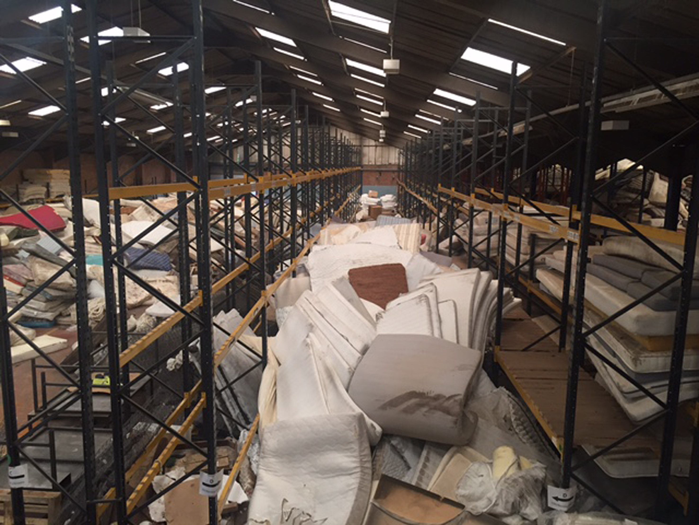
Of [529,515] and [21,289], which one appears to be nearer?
[529,515]

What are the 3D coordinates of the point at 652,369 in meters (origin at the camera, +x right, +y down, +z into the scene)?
(2.43, 0.86, 4.79)

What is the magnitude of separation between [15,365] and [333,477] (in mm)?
7548

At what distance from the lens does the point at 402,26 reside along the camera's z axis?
9711 mm

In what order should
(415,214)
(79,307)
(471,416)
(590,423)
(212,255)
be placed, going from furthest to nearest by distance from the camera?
1. (415,214)
2. (212,255)
3. (471,416)
4. (590,423)
5. (79,307)

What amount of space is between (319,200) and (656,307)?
51.9ft

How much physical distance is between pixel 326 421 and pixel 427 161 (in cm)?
1440

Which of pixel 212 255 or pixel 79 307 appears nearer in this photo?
pixel 79 307

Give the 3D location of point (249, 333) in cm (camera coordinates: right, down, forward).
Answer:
(-156, 111, 932)

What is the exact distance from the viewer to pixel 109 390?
621 centimetres

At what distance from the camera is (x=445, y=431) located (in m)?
6.05

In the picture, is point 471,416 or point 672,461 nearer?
point 672,461

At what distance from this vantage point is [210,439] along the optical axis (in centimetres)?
536

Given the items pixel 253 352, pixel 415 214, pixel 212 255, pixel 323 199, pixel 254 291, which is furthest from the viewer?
pixel 415 214

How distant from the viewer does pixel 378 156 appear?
42969 millimetres

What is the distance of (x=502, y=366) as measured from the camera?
24.0 feet

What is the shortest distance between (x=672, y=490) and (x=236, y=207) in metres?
21.8

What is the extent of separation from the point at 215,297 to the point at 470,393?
6535mm

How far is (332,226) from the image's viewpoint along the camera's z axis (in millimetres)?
17750

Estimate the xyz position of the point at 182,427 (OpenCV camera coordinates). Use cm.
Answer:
(-163, 161, 580)

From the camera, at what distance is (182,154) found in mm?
7059

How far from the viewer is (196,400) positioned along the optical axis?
7.80 m

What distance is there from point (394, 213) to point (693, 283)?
27120 millimetres
